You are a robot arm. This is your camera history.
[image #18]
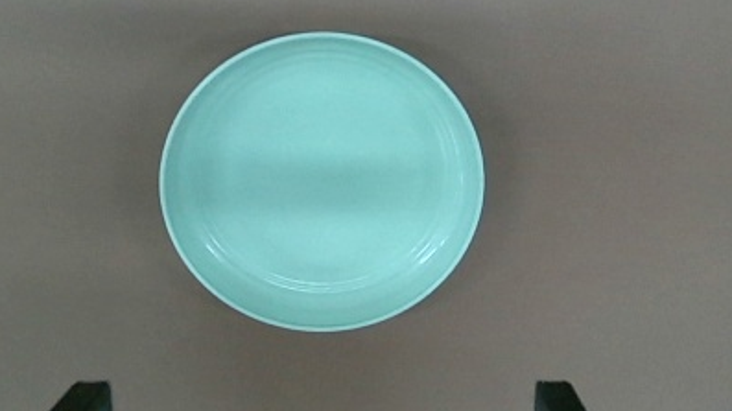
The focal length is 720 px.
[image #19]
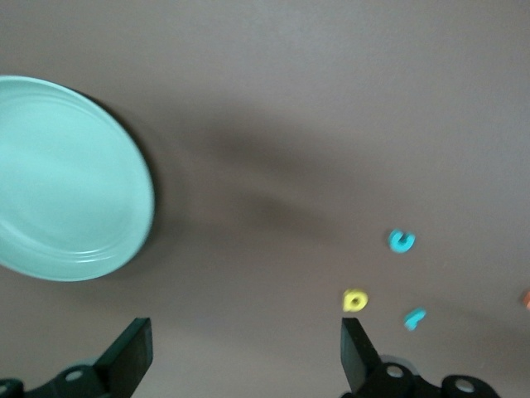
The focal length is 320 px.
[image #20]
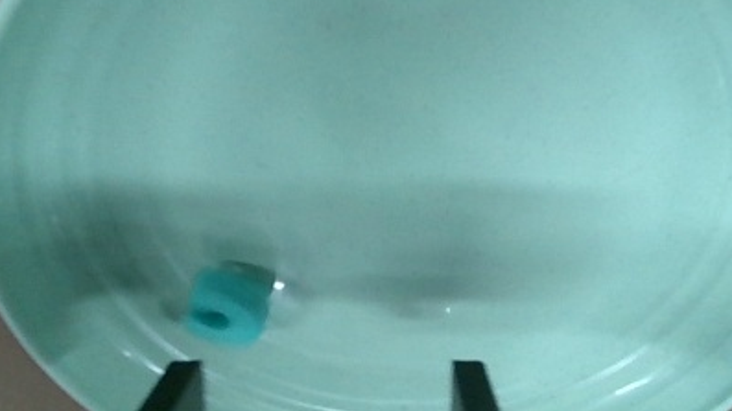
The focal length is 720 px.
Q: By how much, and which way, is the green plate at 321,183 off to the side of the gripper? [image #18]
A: left 22 millimeters
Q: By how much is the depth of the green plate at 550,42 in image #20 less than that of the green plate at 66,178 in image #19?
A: 159 millimeters
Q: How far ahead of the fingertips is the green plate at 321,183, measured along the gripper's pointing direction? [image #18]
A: 297 millimeters
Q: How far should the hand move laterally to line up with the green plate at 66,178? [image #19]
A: left 189 millimeters
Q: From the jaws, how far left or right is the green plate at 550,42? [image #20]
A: right 50 millimeters
